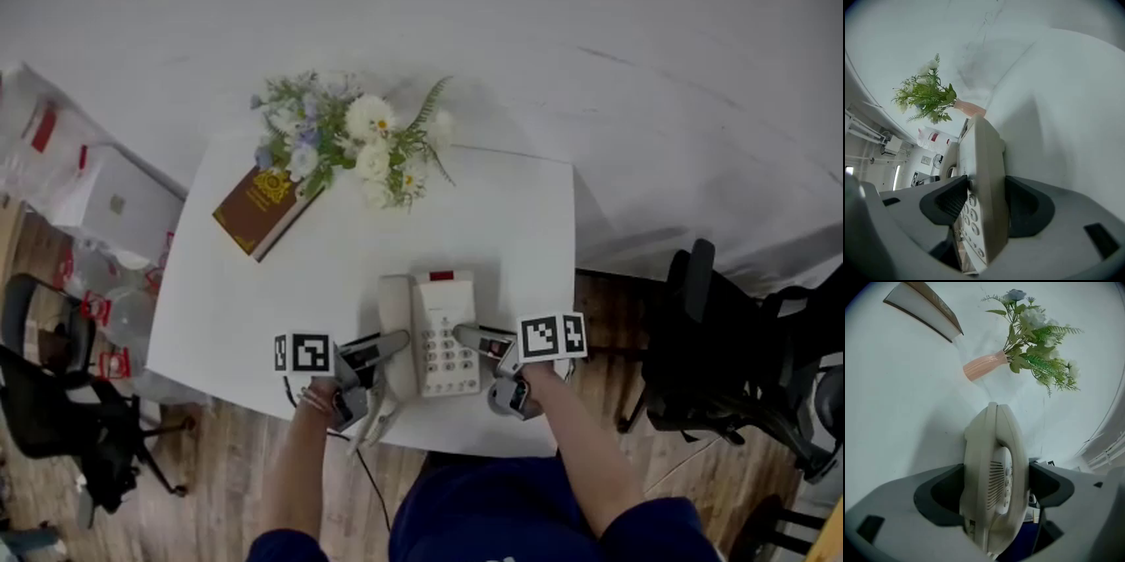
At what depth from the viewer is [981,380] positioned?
376 mm

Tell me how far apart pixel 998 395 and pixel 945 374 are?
0.349 m

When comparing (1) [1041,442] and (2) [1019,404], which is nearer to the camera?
(2) [1019,404]

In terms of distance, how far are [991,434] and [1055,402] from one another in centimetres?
61.0

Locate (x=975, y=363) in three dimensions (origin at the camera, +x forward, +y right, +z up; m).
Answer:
(0.215, -0.031, 0.173)

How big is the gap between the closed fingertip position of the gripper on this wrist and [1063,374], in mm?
231

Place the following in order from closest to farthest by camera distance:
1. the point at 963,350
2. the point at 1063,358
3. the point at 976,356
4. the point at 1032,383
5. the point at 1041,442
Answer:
the point at 1063,358 → the point at 963,350 → the point at 976,356 → the point at 1032,383 → the point at 1041,442

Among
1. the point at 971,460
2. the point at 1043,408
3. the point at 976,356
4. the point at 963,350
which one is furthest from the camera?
the point at 1043,408

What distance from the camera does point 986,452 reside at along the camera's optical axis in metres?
0.079

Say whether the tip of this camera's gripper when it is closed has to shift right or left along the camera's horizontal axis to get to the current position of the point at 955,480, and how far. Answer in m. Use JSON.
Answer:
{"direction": "left", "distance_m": 0.052}

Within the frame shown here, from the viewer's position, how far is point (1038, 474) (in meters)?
0.057

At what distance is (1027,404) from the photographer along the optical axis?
0.479 meters

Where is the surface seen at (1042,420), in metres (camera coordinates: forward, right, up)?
(0.569, 0.463, 0.011)

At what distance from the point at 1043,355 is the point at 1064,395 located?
455 millimetres

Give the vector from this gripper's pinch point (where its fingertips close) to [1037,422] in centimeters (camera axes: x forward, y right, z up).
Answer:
(48.1, 40.4, 4.7)

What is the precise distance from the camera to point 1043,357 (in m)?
0.145

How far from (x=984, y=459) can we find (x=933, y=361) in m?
0.192

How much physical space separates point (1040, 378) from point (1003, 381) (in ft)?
0.752

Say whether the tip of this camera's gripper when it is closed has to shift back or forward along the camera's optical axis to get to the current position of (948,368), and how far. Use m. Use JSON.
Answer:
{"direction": "forward", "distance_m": 0.060}

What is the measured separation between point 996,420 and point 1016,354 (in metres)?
0.219

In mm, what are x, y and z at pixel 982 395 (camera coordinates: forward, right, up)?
(325, -11, 109)

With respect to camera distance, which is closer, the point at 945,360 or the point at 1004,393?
the point at 945,360

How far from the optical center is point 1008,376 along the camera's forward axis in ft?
1.236

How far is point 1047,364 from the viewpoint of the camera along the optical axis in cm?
14.7

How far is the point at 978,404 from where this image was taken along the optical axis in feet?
0.888

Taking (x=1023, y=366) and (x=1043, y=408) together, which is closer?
(x=1023, y=366)

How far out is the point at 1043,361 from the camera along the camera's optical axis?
149 mm
